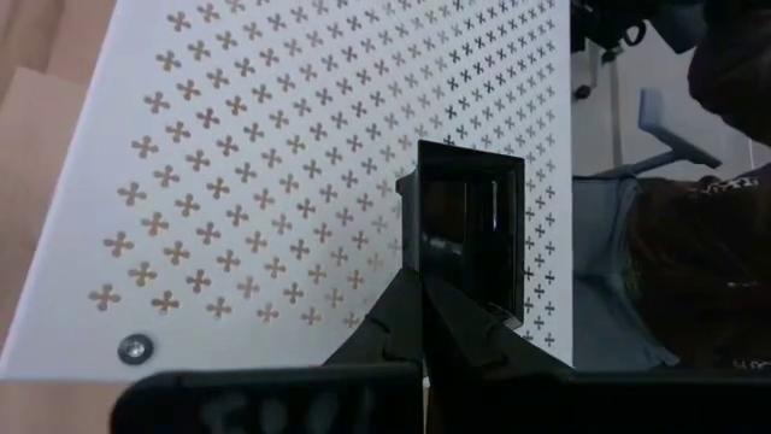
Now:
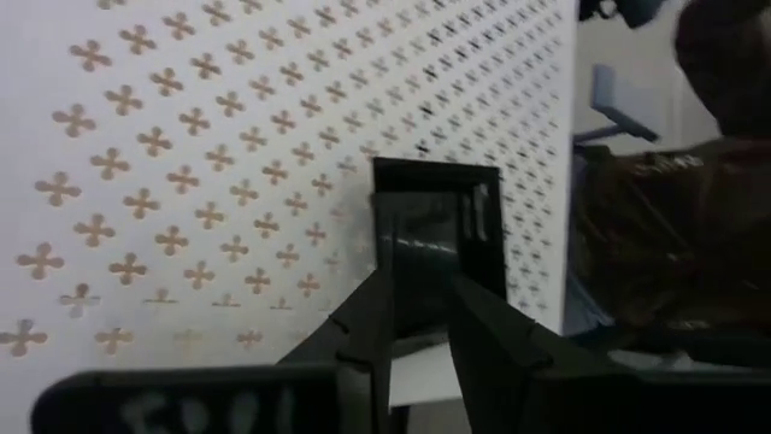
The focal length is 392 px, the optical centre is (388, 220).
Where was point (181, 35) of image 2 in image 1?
[218, 82]
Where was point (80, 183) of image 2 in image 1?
[149, 192]
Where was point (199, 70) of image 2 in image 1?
[231, 106]
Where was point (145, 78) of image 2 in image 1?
[193, 115]
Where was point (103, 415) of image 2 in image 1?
on the gripper
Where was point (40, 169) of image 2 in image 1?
[124, 183]
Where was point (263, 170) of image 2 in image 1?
[283, 178]
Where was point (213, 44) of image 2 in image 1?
[242, 85]
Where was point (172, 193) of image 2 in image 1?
[214, 197]
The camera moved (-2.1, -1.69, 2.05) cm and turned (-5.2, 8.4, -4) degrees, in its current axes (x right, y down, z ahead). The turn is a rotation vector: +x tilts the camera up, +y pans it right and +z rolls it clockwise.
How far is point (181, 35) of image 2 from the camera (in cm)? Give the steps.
Match in image 1: (218, 82)
Lens distortion: small
With the camera's turn undone = (218, 82) rotated by (5.2, -8.4, 4) degrees = (149, 12)
Shift in x = 149 − 181 = -32 px
Pixels from centre = 149 − 388 = -239 px
Depth = (focal length × move right − pixels from centre × move ahead) ÷ shift = (392 × (-2.1) − (-239) × 2.05) ÷ (-32) = (-823.2 − (-489.95)) ÷ (-32) = -333.25 ÷ (-32) = 10.4 cm
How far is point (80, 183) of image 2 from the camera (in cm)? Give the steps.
Match in image 1: (149, 192)
Lens distortion: small
With the camera's turn undone = (149, 192) rotated by (5.2, -8.4, 4) degrees = (62, 130)
Shift in y = 130 − 183 = -53 px
Pixels from centre = 130 − 220 = -90 px
Depth = (focal length × move down − pixels from centre × move ahead) ÷ shift = (392 × (-1.69) − (-90) × 2.05) ÷ (-53) = (-662.48 − (-184.5)) ÷ (-53) = -477.98 ÷ (-53) = 9.0 cm
